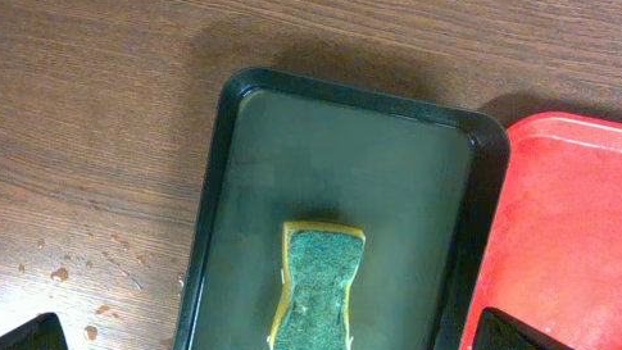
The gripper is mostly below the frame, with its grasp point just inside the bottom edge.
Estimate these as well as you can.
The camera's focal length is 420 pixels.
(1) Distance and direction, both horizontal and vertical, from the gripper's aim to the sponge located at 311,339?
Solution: 26 millimeters to the right, then 149 millimeters down
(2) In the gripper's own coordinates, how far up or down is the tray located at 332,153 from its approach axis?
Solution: 40 millimeters down
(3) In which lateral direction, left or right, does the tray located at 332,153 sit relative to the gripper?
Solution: Right
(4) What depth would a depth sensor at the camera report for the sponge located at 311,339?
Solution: 288 millimeters
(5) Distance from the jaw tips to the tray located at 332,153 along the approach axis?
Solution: 214 millimeters
